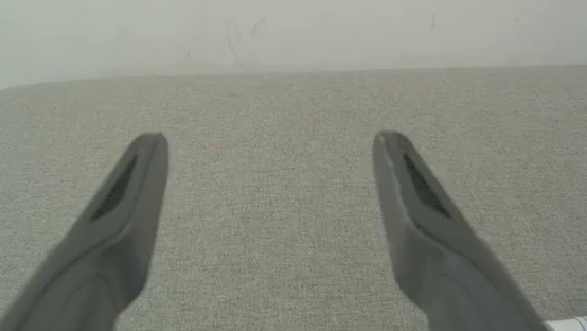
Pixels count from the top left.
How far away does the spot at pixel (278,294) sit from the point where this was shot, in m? 0.304 m.
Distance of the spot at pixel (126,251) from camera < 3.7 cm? Nope.
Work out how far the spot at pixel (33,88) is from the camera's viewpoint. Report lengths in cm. 55.1 cm.
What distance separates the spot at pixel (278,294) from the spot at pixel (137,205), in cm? 22.9 cm.
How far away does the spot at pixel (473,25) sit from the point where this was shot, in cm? 65.3 cm.
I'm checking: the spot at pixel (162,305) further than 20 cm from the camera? Yep.
